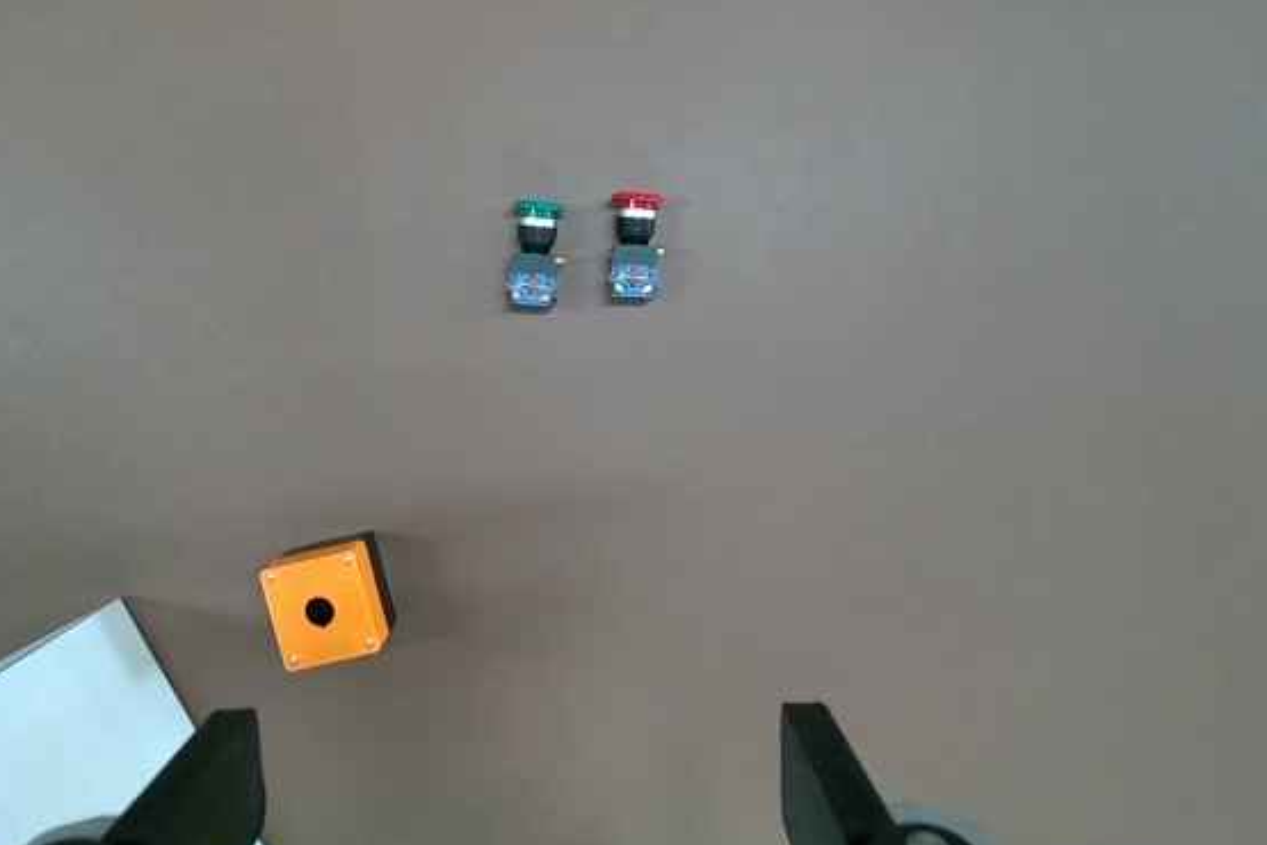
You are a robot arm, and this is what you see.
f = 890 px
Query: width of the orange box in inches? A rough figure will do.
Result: about 3 in
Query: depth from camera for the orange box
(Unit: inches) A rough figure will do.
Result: about 25 in
